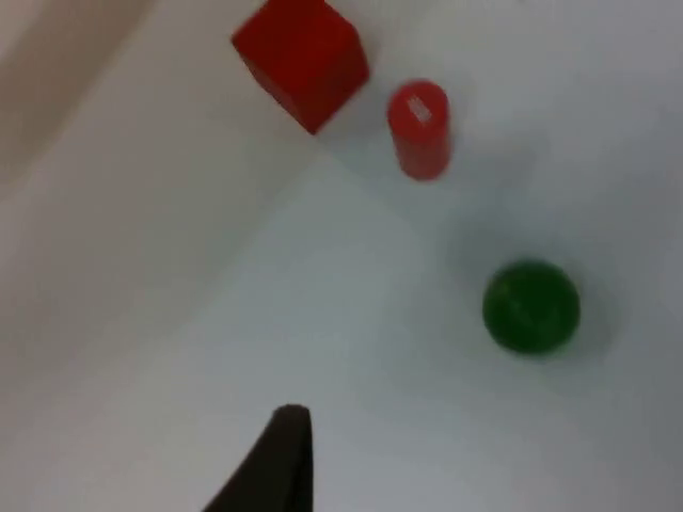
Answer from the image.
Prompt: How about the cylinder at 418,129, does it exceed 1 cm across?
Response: yes

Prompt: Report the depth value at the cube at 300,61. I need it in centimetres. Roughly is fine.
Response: 32 cm

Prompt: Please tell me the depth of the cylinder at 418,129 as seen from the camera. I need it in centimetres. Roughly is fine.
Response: 30 cm

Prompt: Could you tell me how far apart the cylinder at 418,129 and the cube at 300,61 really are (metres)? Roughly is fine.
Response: 0.07 m

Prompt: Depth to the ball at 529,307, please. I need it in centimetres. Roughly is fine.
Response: 30 cm

